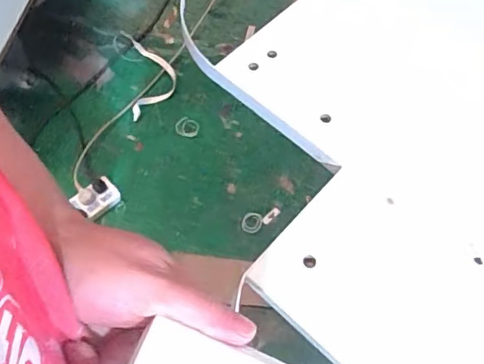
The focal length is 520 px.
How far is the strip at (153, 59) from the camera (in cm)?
156.3
